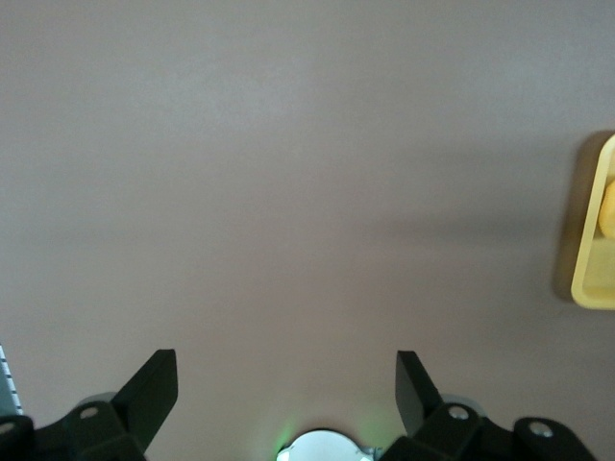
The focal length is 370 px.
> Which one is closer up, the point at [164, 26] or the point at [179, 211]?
point at [164, 26]
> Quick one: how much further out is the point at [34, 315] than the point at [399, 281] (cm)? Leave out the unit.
12.5
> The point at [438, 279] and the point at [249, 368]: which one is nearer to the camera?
point at [438, 279]
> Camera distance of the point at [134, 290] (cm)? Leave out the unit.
68.0
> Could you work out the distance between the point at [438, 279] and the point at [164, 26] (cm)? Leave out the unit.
56.4
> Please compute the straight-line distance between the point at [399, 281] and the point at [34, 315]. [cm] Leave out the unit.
70.7
